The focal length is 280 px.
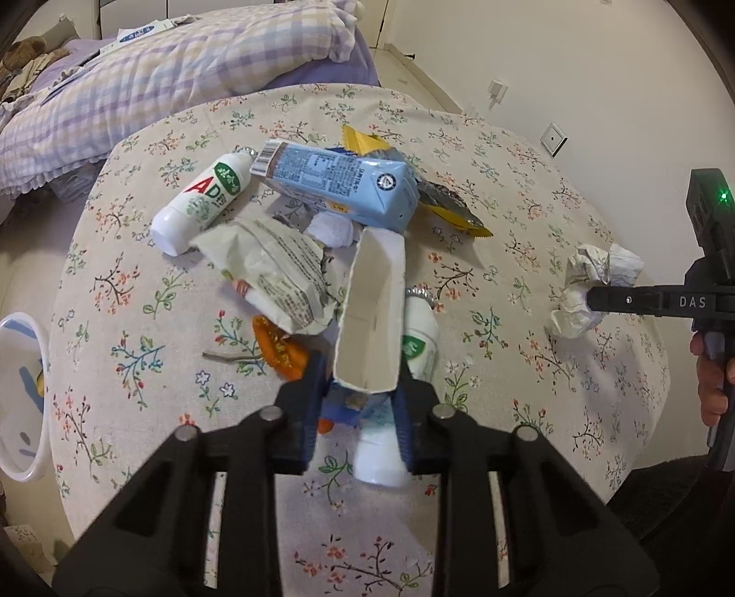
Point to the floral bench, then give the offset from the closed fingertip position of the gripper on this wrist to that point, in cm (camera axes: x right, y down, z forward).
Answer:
[138, 322], offset (-15.4, -1.2, 2.5)

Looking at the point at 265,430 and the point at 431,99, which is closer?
the point at 265,430

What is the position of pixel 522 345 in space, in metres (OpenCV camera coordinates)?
(0.137, 0.046, 0.200)

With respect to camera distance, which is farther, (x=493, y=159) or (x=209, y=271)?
(x=493, y=159)

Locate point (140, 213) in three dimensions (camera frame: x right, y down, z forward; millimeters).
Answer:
(-202, -71, 201)

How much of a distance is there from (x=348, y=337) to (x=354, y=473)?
2.70 inches

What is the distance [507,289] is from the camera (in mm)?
226

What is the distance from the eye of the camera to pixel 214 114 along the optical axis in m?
0.279

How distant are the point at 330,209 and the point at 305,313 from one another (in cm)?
8.1

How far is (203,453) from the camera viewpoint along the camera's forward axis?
6.2 centimetres

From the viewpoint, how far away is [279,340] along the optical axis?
15.3cm

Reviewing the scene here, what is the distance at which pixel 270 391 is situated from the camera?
15.4 cm

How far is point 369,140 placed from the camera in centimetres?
15.8

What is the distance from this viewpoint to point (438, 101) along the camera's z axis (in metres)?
1.303

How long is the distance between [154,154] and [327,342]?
0.299m

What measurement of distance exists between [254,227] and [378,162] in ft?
0.286

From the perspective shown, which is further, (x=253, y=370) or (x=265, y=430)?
(x=253, y=370)

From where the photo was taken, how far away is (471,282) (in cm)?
22.0
